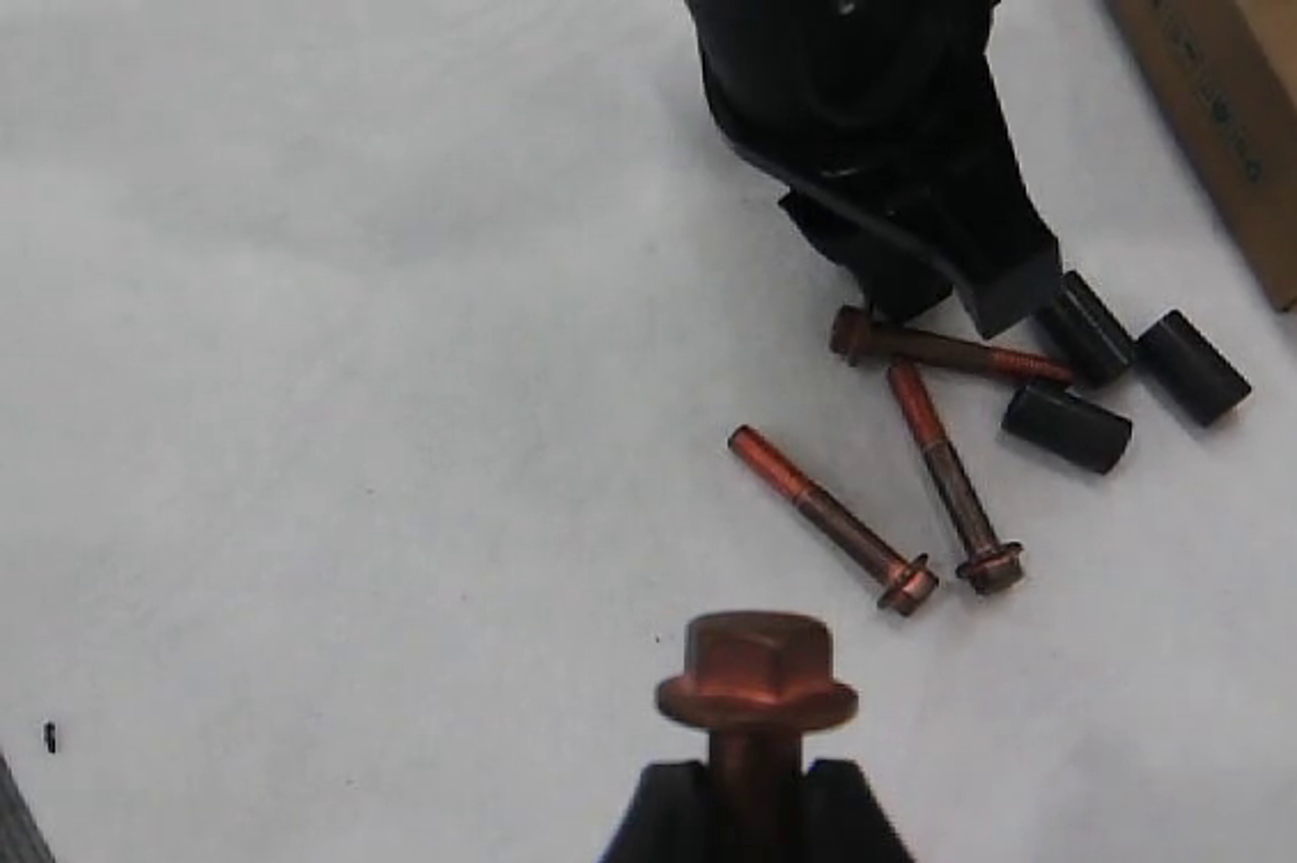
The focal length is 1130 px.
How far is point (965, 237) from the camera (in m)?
0.251
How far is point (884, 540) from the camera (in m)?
0.338
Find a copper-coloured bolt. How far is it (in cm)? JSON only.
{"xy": [859, 338], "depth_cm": 34.1}
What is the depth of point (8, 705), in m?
0.315
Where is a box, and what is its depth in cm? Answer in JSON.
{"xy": [1247, 74], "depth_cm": 33.2}
